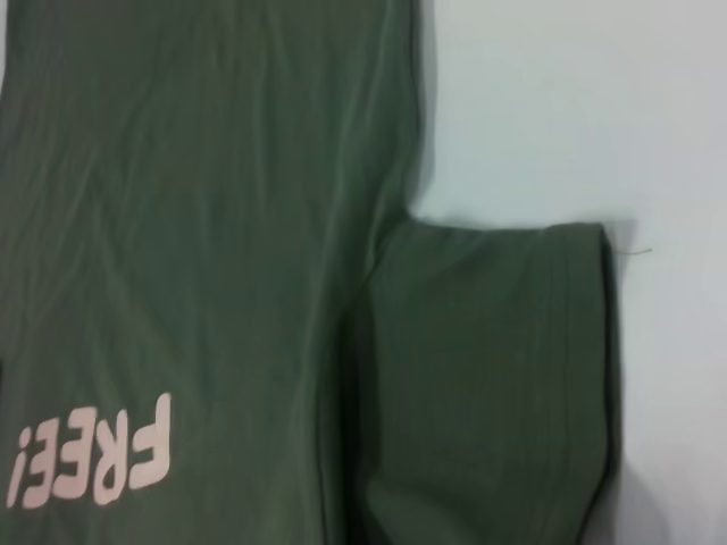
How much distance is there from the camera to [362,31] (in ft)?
1.168

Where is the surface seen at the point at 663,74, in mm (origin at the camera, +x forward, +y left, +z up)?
(242, -102, 70)

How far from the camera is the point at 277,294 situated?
338 mm

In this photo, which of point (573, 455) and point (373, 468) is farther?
point (373, 468)

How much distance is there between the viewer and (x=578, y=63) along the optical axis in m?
0.266

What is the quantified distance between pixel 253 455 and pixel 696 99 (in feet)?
0.752

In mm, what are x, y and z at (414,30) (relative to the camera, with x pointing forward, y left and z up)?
(332, -21, 118)

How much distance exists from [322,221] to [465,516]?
0.503ft

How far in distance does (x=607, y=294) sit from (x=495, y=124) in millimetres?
90

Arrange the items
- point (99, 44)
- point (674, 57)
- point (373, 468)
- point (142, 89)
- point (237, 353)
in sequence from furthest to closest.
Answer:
point (99, 44) > point (142, 89) > point (237, 353) > point (373, 468) > point (674, 57)

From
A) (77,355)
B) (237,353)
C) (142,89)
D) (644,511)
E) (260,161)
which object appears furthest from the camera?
(142,89)

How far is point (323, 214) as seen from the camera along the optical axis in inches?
13.09

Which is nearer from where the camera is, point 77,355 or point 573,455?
point 573,455

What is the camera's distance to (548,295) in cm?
24.3

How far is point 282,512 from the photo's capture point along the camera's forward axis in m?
0.294

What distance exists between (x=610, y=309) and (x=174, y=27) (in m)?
0.392

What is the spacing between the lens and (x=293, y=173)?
1.178ft

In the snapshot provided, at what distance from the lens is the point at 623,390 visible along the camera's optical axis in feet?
0.723

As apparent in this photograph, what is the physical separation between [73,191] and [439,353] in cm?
37.2

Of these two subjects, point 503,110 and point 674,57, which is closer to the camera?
point 674,57

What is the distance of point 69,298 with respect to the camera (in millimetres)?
478

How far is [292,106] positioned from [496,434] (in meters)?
0.220

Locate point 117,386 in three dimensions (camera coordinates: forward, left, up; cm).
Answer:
(40.8, 14.9, -6.5)
